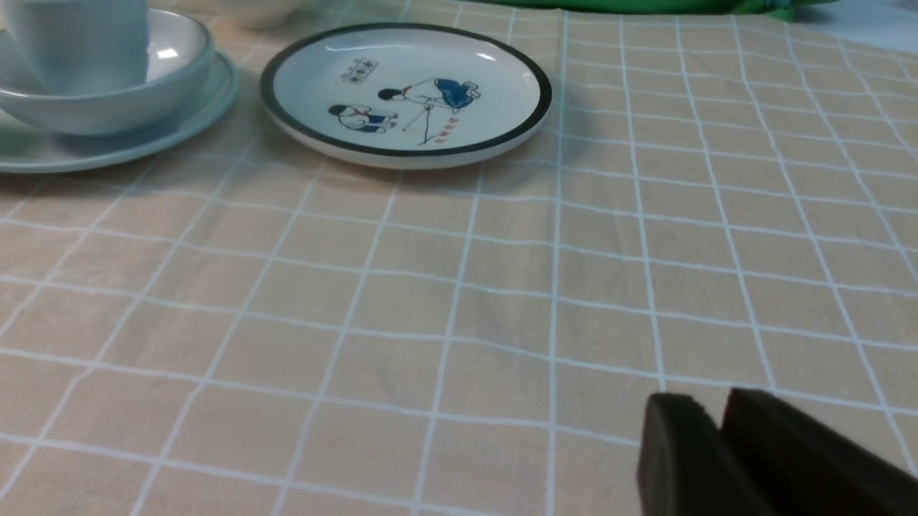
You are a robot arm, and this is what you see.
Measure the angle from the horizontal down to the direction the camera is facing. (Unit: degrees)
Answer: 42°
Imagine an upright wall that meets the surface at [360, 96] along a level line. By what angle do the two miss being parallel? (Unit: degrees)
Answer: 89°
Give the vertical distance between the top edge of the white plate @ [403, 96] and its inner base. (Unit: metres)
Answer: 0.018 metres
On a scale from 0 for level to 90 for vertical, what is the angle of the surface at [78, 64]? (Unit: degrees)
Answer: 86°
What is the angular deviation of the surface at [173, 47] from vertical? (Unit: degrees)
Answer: 36°
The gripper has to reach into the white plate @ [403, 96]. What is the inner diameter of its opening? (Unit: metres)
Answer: 0.180 metres
